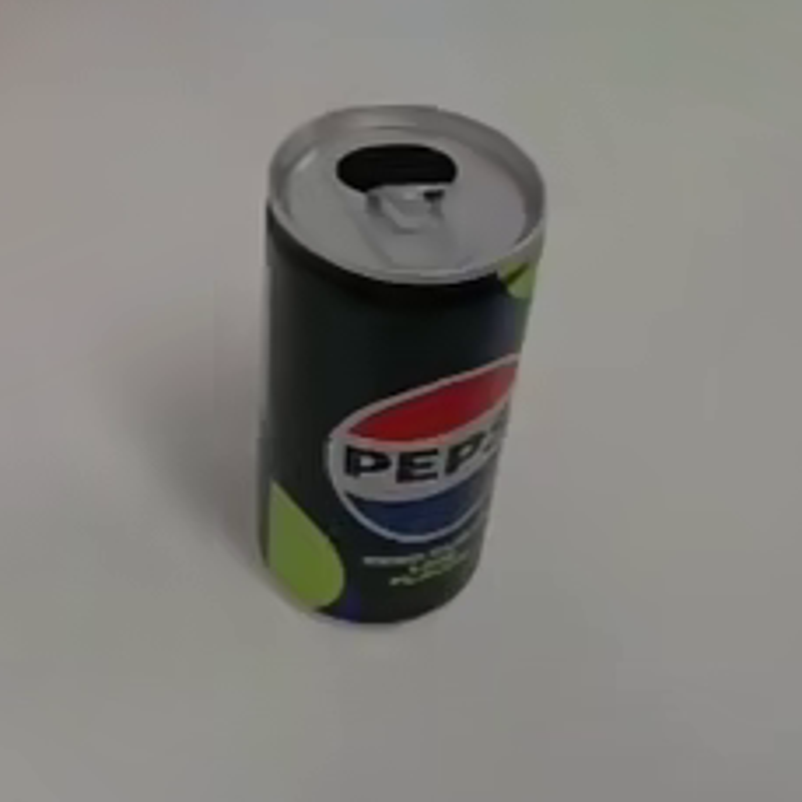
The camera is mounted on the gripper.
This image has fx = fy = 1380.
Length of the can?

Approximately 0.110 m.

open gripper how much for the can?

Approximately 0.048 m.

